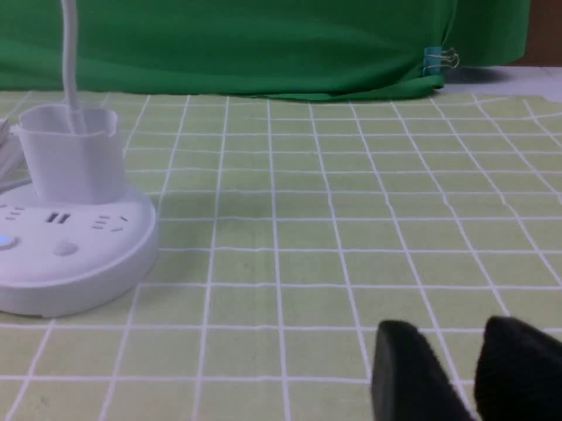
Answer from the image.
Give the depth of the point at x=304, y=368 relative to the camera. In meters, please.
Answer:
0.306 meters
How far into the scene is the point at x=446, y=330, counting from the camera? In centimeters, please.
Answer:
33.9 centimeters
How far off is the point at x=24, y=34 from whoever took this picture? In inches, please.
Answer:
23.3 inches
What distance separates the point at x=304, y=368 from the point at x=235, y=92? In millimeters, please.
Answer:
395 millimeters
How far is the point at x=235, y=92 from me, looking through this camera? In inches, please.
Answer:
24.4 inches
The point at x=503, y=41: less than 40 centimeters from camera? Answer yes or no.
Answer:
no
